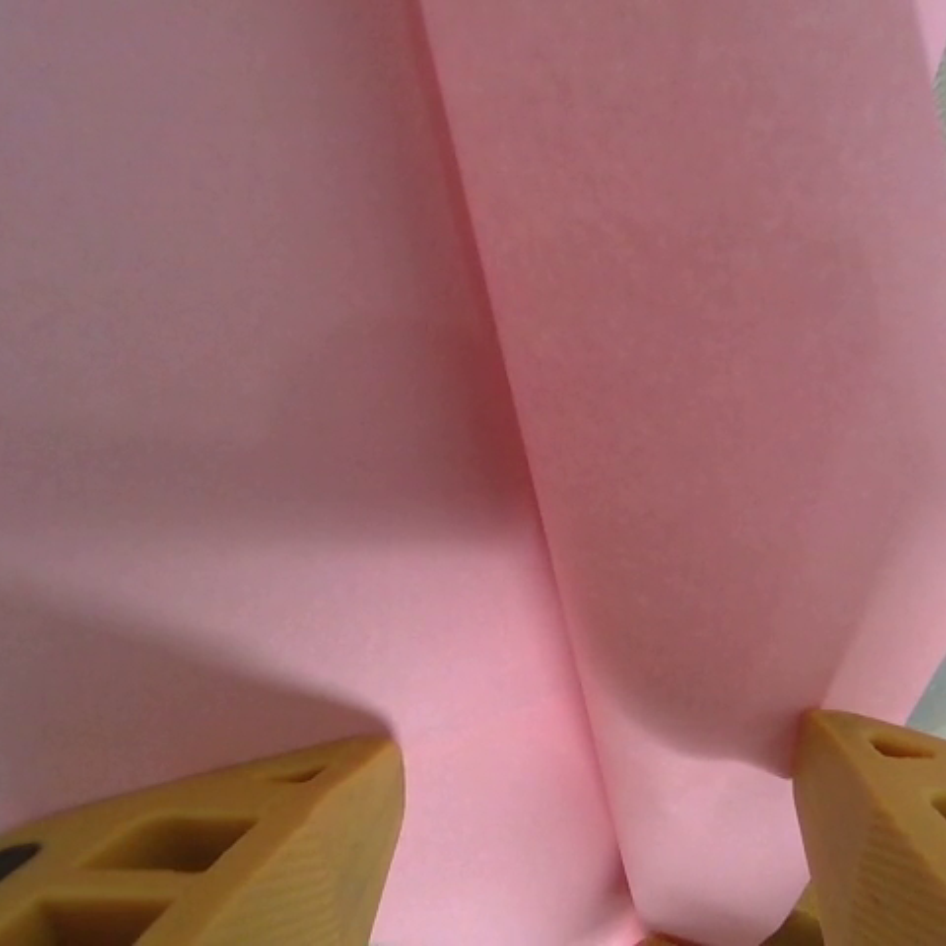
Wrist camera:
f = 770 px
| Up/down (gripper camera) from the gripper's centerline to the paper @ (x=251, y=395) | Up. |
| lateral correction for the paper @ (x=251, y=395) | Left. |
